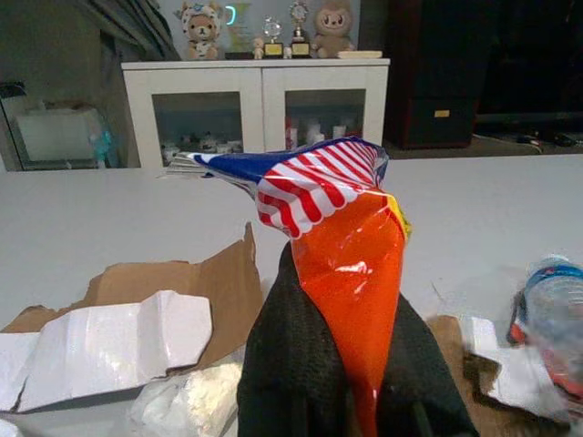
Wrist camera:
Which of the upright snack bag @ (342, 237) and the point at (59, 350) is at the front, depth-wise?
The upright snack bag @ (342, 237).

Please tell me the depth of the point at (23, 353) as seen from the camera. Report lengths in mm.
Approx. 252 millimeters.

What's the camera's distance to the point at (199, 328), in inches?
Approx. 10.2 inches.

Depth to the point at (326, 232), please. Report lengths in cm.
Approx. 7.0 centimeters.

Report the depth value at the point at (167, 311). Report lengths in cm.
Approx. 26.2 centimeters.

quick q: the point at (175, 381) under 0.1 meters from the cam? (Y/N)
N.

